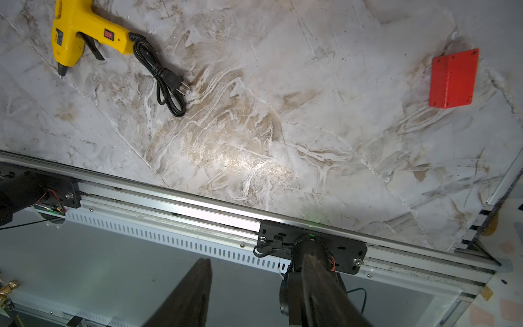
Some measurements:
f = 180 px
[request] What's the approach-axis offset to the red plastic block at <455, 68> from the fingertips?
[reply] ~6.9 in
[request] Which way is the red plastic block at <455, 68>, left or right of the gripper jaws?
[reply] right
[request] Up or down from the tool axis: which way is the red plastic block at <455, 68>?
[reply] up
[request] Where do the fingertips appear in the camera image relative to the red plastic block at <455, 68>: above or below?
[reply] below
